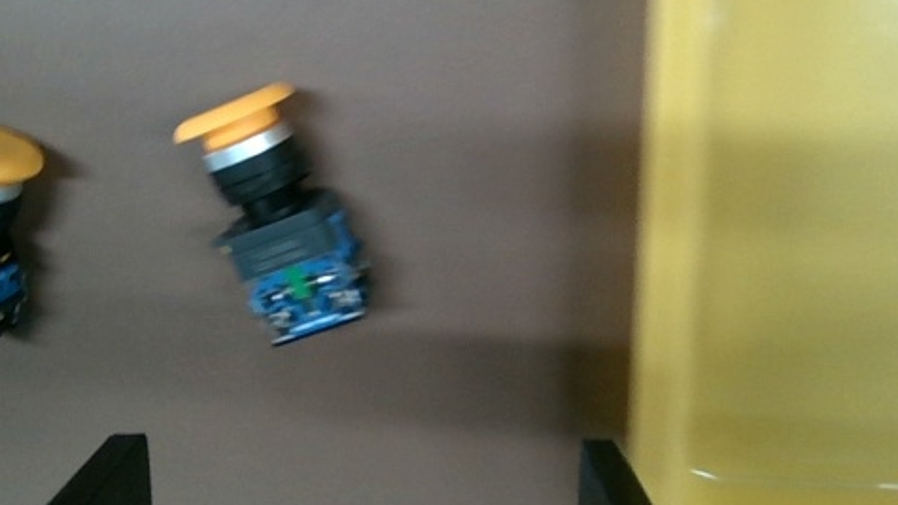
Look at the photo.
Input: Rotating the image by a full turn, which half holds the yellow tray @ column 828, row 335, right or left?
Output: Right.
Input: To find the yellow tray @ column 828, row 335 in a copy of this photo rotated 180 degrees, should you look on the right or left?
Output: Left.
